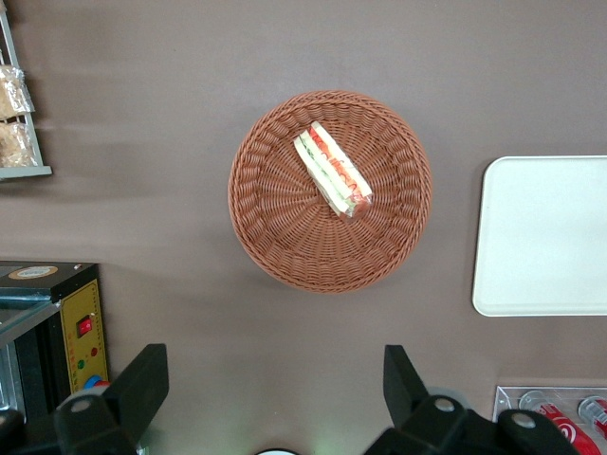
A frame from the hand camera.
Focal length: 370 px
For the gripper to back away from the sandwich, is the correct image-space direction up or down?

Down.

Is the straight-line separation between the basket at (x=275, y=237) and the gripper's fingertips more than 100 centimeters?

No.

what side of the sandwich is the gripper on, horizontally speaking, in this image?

Left.

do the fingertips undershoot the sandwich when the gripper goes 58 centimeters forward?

No.

